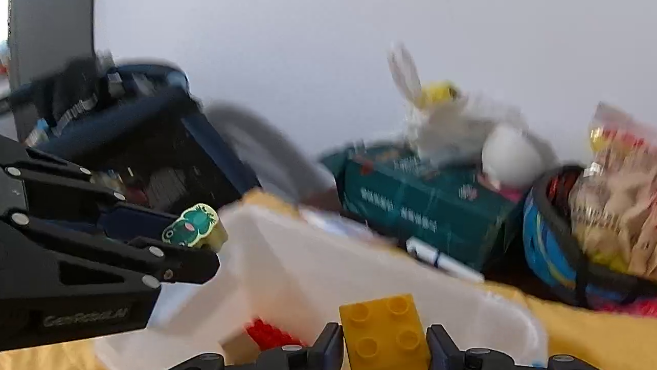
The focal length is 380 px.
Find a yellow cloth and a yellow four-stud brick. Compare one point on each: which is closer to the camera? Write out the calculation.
Yellow cloth: at (609, 335), depth ≈ 32.2 cm
Yellow four-stud brick: at (383, 340), depth ≈ 12.1 cm
Comparison: 12.1 < 32.2
Answer: yellow four-stud brick
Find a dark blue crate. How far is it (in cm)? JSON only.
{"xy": [149, 140], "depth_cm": 53.3}
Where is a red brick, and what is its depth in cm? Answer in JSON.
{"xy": [271, 334], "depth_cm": 33.8}
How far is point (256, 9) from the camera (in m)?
0.762
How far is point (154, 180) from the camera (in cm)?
85.0
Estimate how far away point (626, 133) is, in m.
0.447
